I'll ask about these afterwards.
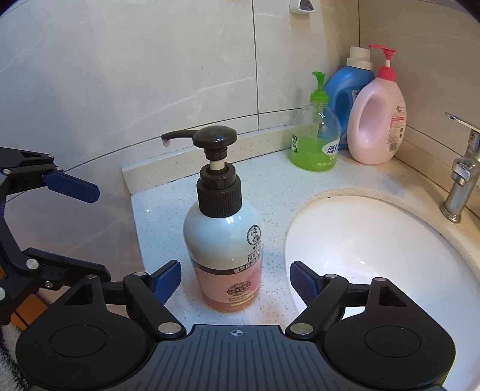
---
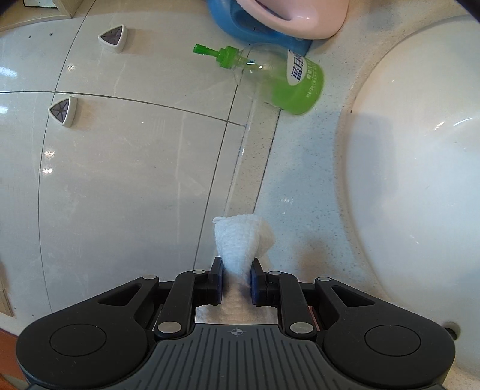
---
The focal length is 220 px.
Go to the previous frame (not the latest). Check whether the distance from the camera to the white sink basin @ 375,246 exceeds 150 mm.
yes
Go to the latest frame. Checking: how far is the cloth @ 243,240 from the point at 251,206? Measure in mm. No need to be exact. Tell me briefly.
Straight-line distance, the cloth @ 243,240 to the point at 251,206: 244 mm.
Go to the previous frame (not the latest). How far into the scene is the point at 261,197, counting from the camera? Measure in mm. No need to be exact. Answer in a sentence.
The camera depth at the point at 261,197 is 320 mm.
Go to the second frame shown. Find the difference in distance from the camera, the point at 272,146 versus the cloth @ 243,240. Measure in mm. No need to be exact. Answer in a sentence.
Relative to the cloth @ 243,240, the point at 272,146 is further back by 221 mm.
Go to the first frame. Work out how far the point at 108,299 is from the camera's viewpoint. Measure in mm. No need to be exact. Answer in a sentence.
The point at 108,299 sits 81 mm from the camera.
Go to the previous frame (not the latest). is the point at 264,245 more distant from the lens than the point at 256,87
no
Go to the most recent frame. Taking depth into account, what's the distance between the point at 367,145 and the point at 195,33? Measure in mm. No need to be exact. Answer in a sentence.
Taking depth into account, the point at 367,145 and the point at 195,33 are 310 mm apart.
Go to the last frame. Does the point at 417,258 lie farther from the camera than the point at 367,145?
no
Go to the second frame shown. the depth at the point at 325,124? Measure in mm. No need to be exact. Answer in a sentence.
The distance between the lens and the point at 325,124 is 239 mm.
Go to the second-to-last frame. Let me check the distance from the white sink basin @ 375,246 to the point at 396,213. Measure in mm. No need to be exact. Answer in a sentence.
distance from the white sink basin @ 375,246 to the point at 396,213 is roughly 74 mm
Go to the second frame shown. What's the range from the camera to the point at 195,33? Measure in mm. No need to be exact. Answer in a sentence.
The distance from the camera to the point at 195,33 comes out to 279 mm.
